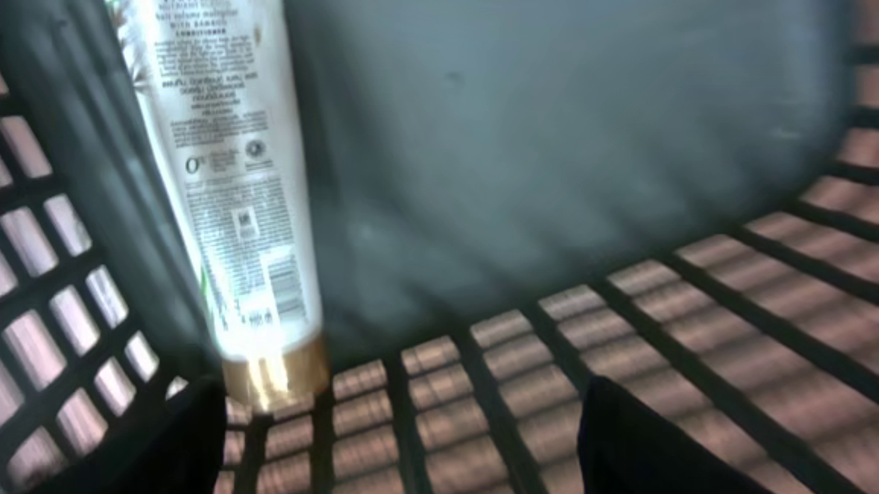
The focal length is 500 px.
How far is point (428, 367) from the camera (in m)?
0.226
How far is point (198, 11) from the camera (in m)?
0.192
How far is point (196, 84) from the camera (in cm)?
19.4
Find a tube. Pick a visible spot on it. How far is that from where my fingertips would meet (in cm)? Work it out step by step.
Where the fingertips would meet: at (389, 403), depth ≈ 9.5 cm
Tube: at (195, 6), depth ≈ 19.1 cm
Forward = object depth - fingertip depth = 19.1 - 9.5 = 9.6 cm
Right of the fingertips ≈ -7.7 cm
Down from the fingertips ≈ -12.0 cm
Distance = sqrt(forward^2 + right^2 + down^2) = sqrt(9.6^2 + (-7.7)^2 + (-12.0)^2) = 17.2 cm
